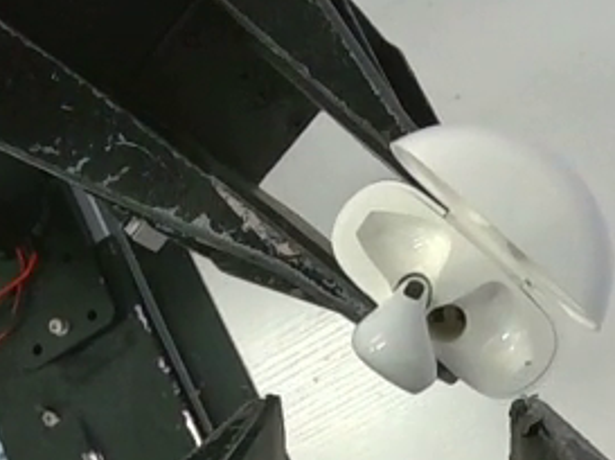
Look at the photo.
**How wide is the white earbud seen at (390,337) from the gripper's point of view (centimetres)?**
Approx. 1.3 cm

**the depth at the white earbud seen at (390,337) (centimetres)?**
Approx. 14.7 cm

